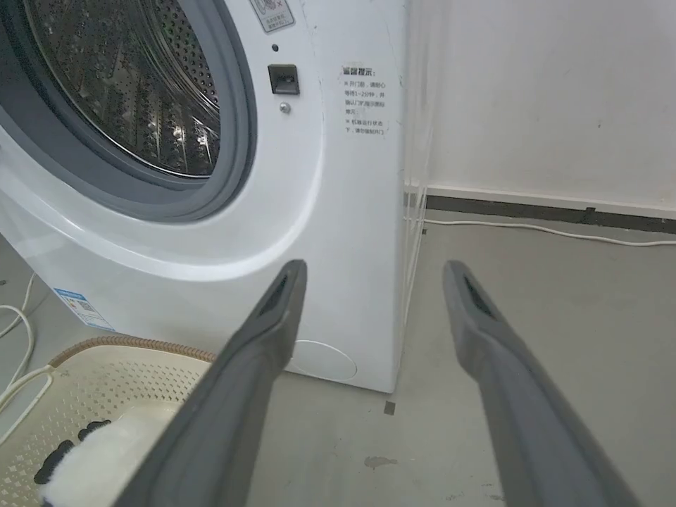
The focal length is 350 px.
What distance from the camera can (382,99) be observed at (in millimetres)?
236

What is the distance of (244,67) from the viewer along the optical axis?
0.907 feet

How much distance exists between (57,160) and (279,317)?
47.6 cm

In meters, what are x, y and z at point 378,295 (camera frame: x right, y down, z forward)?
(0.044, 0.045, 0.375)

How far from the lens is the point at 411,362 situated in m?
0.599

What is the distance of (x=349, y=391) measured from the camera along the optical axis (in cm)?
57.4

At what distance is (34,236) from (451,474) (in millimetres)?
680

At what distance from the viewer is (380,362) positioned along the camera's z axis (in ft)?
1.552

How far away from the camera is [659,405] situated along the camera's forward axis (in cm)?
48.7

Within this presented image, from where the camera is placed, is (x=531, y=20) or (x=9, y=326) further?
(x=9, y=326)

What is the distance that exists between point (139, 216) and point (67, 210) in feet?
0.399

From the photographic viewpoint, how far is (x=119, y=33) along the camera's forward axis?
0.412m

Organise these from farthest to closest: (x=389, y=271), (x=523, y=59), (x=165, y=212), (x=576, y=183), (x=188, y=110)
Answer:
(x=576, y=183) > (x=523, y=59) > (x=188, y=110) > (x=165, y=212) > (x=389, y=271)

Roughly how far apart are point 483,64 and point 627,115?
0.988 feet

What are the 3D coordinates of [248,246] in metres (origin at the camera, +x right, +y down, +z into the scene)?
(-0.105, -0.008, 0.413)

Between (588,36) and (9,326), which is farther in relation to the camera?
(9,326)

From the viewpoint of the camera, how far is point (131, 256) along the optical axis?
0.491 meters

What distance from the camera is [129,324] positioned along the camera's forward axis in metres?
0.626

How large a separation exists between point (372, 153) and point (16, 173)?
1.579 feet

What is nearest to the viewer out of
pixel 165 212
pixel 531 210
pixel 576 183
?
pixel 165 212

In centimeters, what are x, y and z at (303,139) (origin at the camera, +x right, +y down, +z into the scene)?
(-2.9, -9.8, 29.6)

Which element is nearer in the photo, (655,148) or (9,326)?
(655,148)

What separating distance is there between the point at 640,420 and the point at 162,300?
0.742 meters
